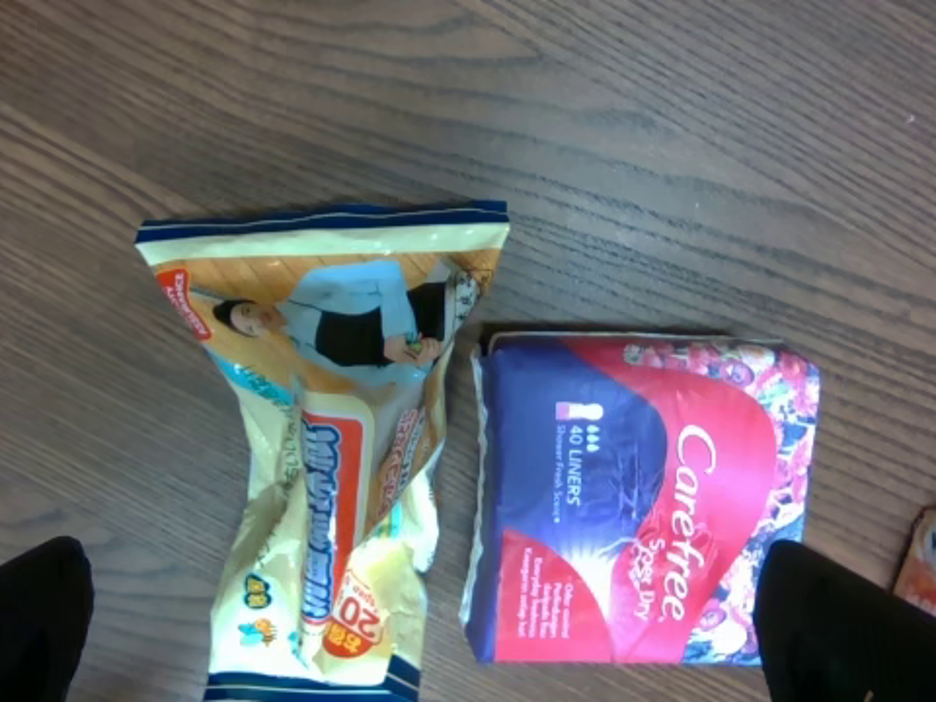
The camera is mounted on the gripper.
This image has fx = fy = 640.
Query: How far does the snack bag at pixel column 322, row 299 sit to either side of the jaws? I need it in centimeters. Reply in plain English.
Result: From here, 3.1 cm left.
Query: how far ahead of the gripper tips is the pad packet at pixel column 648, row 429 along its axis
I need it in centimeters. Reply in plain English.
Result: It's 12.2 cm.
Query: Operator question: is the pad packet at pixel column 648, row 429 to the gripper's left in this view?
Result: no
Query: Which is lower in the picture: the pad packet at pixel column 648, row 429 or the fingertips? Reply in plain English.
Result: In the picture, the fingertips appear lower than the pad packet at pixel column 648, row 429.
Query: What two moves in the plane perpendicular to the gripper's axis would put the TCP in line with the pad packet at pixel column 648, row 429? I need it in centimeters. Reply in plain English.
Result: Shift 8.5 cm right and 5.3 cm down.
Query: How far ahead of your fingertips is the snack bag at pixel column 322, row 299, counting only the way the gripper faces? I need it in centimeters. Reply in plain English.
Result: The snack bag at pixel column 322, row 299 is 13.3 cm ahead.
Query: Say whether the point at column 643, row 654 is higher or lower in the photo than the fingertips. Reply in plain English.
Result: The point at column 643, row 654 is lower in the photo.
